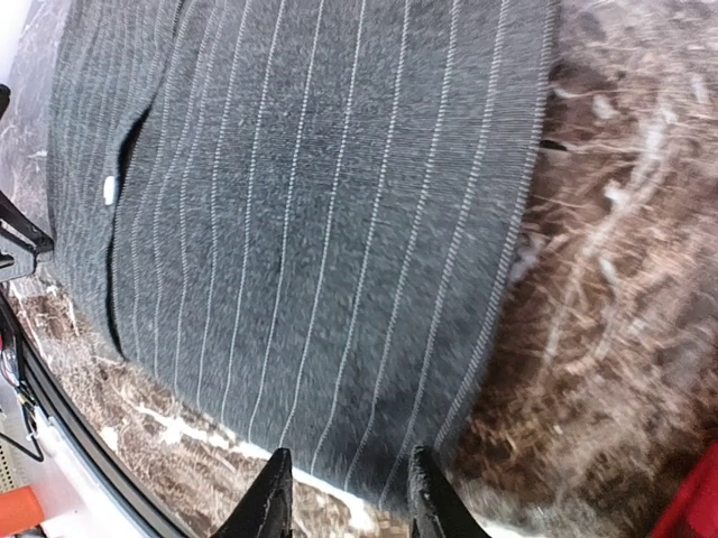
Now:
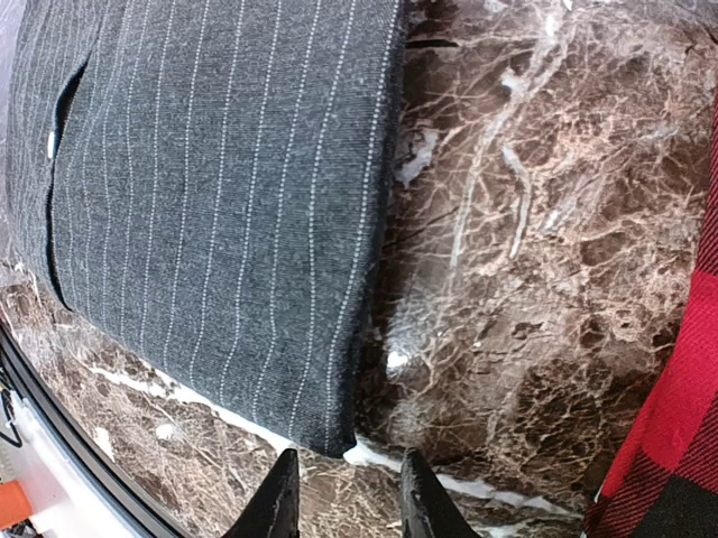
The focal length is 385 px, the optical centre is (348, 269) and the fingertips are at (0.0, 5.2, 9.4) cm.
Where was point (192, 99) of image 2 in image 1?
[293, 177]
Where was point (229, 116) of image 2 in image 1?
[336, 201]
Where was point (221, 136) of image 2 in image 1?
[326, 221]
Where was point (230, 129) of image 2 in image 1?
[337, 216]
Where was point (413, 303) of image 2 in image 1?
[503, 390]
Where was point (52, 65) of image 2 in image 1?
[101, 95]
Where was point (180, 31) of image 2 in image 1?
[278, 98]
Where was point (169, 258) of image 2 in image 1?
[260, 336]
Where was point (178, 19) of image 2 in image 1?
[273, 81]
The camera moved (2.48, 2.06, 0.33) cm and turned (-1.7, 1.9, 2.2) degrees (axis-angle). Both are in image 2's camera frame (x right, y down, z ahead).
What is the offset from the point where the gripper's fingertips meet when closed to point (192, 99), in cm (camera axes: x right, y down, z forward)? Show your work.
Same point in image 1: (293, 177)
Lens distortion: too large to triangulate
Depth by eye ~ 9.8 cm
Right of the camera ~ -4.6 cm
Down from the camera ~ -5.0 cm
Offset = (right, down, depth) - fingertips = (-4.6, -5.0, 9.8) - (0.0, 5.2, 9.4) = (-4.6, -10.2, 0.4) cm
If I closed now, would that point be between the fingertips? no
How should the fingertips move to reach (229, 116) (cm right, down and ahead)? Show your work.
Same point in image 1: (336, 201)
Lens distortion: too large to triangulate
Depth by eye ~ 9.5 cm
Right of the camera ~ -3.2 cm
Down from the camera ~ -4.2 cm
Offset = (right, down, depth) - fingertips = (-3.2, -4.2, 9.5) - (0.0, 5.2, 9.4) = (-3.2, -9.4, 0.1) cm
If I closed now, would that point be between the fingertips? no
